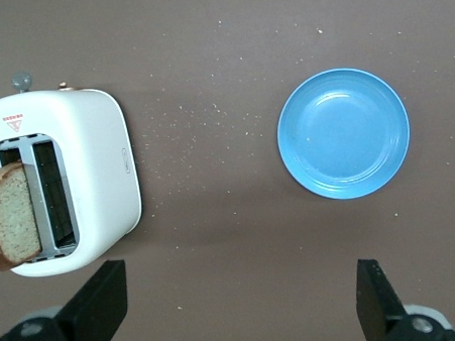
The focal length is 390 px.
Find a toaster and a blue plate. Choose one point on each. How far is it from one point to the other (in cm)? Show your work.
Toaster: pixel (68, 136), depth: about 45.4 cm
Blue plate: pixel (343, 126), depth: about 60.2 cm
Difference across the image: about 35.0 cm
Depth difference = 60.2 - 45.4 = 14.8 cm
Total distance = sqrt(difference across the image^2 + depth difference^2) = sqrt(35.0^2 + 14.8^2) = 38.0 cm
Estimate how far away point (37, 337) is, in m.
0.100
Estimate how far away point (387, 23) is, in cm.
60.0
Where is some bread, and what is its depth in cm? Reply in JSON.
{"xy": [0, 211], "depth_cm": 40.8}
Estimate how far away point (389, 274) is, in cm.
62.5
